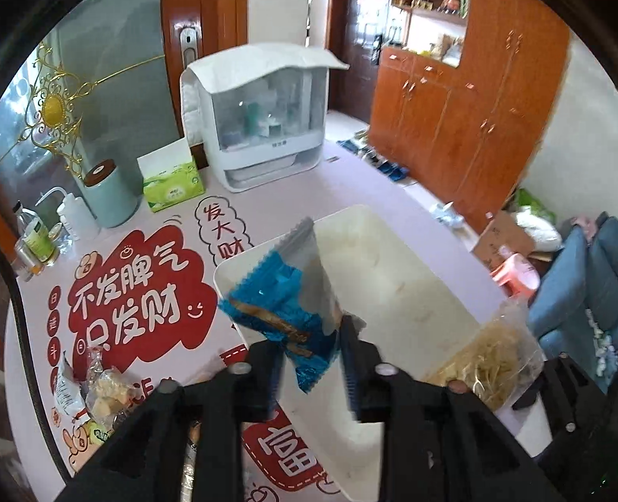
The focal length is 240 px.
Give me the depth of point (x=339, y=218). The depth is 35.1cm.
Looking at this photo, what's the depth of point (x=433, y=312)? 30.1cm.
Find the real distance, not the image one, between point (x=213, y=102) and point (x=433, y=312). 46.8cm or so.
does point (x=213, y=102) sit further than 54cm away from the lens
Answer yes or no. no
